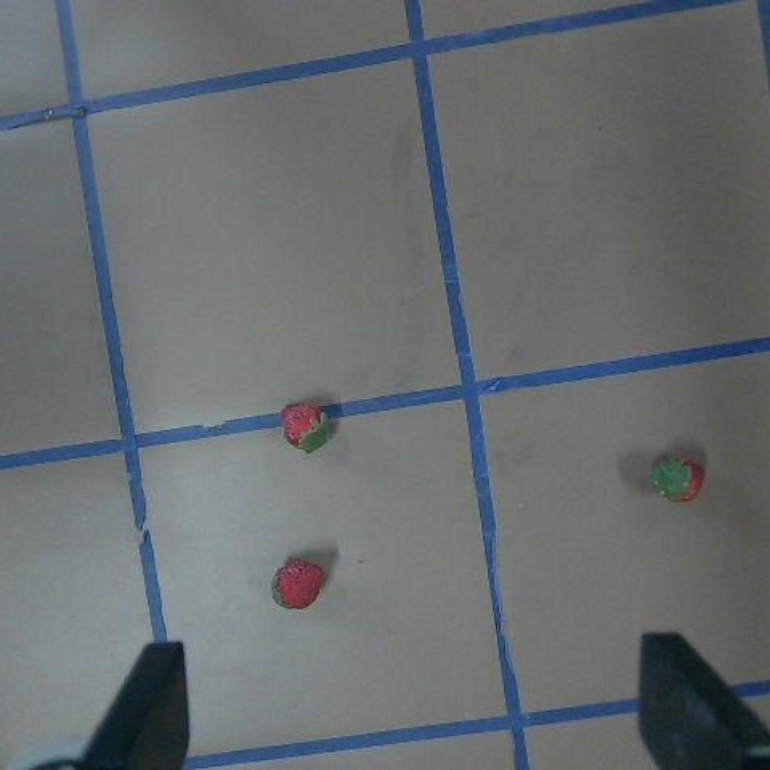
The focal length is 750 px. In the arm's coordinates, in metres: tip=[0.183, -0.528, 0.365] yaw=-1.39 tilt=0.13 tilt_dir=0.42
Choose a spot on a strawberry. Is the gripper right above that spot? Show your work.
Strawberry: at (308, 425)
Where the gripper would land: (392, 481)
Offset right in the picture: about -0.055 m
Offset up in the picture: about 0.042 m
Picture right, in the arm's axes = (cos(yaw), sin(yaw)) = (cos(-1.39), sin(-1.39)) = (0.180, -0.984)
Picture up, in the arm's axes = (-sin(yaw), cos(yaw)) = (0.984, 0.180)
Move = offset right * picture right + offset up * picture up = -0.055 * (0.180, -0.984) + 0.042 * (0.984, 0.180) = (0.031, 0.062) m
Target = tip + move = (0.183, -0.528) + (0.031, 0.062) = (0.214, -0.466) m
Length of the move = sqrt(0.031^2 + 0.062^2) = 0.069 m
Lined up (within 0.02 m)? 0.069 >= 0.02, so no
